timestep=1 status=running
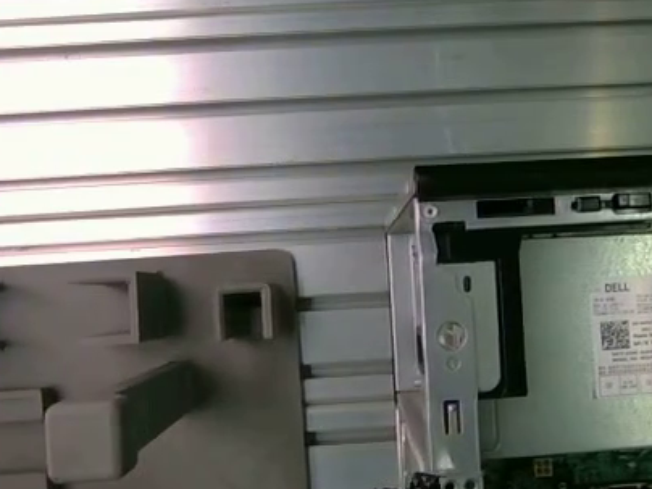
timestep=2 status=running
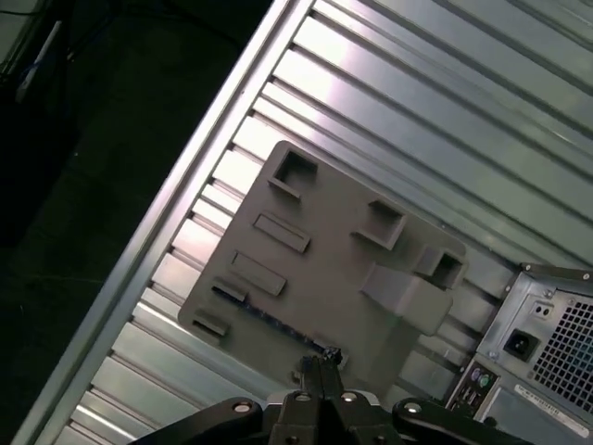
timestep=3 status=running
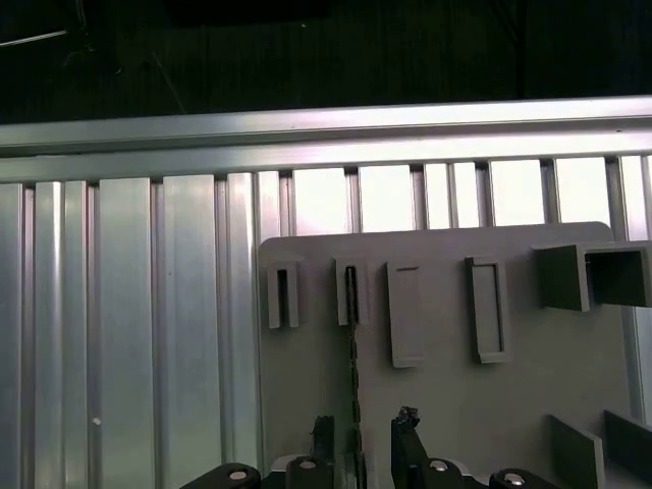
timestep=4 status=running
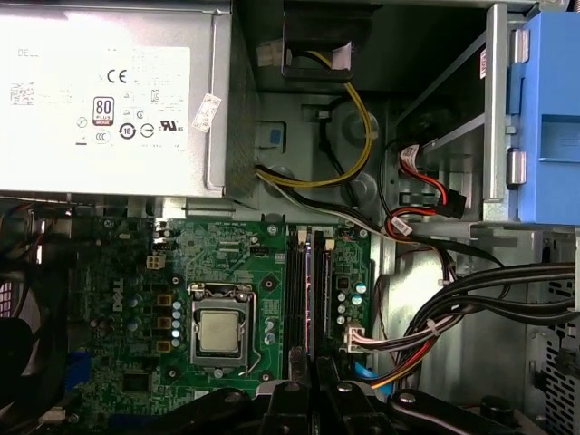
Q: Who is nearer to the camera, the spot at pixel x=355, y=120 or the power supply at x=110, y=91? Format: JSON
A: {"answer": "power supply at x=110, y=91"}
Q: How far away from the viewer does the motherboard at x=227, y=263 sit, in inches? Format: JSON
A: {"answer_in": 11.3}
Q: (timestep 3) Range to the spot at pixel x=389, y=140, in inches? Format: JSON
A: {"answer_in": 9.4}
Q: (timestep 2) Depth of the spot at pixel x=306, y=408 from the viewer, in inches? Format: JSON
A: {"answer_in": 4.1}
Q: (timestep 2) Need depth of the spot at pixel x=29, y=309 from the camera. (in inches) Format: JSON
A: {"answer_in": 45.3}
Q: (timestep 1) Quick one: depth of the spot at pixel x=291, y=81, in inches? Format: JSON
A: {"answer_in": 15.4}
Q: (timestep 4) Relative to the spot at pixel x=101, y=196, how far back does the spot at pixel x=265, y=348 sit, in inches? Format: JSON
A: {"answer_in": 5.1}
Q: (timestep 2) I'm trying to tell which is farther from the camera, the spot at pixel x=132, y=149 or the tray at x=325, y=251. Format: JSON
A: {"answer": "spot at pixel x=132, y=149"}
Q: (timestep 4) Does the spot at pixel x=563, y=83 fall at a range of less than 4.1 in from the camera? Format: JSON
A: {"answer": false}
